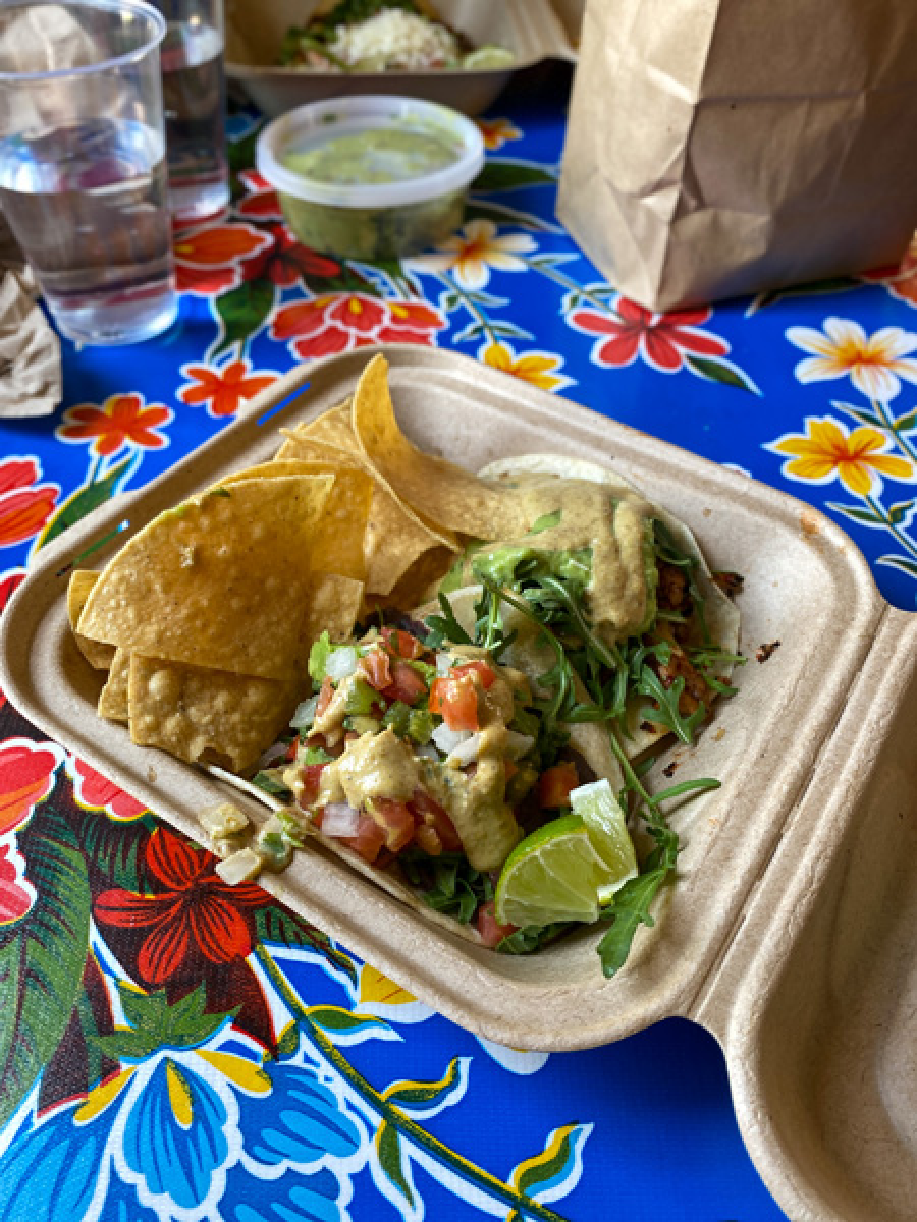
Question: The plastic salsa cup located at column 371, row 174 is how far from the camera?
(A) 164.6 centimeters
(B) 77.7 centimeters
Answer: B

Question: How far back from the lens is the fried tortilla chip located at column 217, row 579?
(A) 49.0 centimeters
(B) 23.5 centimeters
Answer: A

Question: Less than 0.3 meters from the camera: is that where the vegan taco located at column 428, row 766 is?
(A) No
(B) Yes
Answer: A

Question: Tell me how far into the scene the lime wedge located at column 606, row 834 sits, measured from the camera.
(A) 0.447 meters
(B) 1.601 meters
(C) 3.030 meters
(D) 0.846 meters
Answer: A

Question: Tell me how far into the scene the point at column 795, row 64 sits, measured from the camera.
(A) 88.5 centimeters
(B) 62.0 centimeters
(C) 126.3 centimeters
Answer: B

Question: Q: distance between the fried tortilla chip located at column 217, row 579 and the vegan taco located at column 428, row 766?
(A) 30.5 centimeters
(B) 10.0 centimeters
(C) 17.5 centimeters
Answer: B

